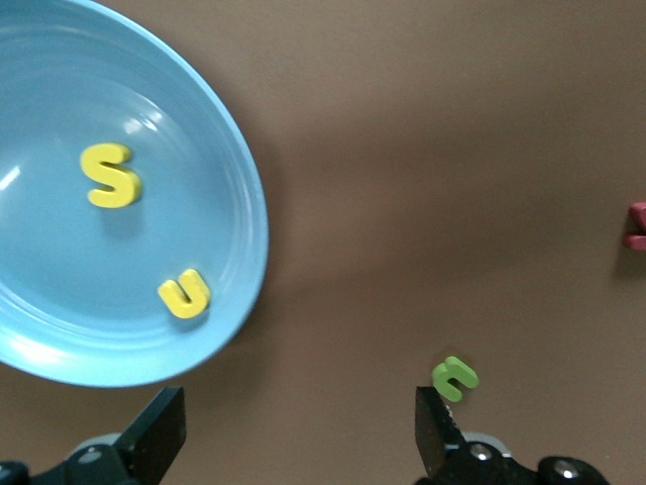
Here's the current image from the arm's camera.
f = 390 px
**Tell me if the surface at [499, 318] is nearer to the camera than 52 centimetres. Yes or no?**
Yes.

**Guess how far the surface at [419, 171] is from the lens. A rough figure will do.**
About 20 centimetres.

**What's the distance to the surface at [138, 185] from the camera position? A rough figure will do.**
About 20 centimetres.

**How far into the scene is the surface at [525, 433], counting from the camera? A rough figure will do.**
About 26 centimetres.

**Is the surface at [166, 453] farther from the camera than the surface at [435, 217], or is it the other way around?**
The surface at [435, 217].

**Check whether the distance from the camera to the surface at [336, 43] exceeds 8.8 centimetres. Yes or no?**
Yes.

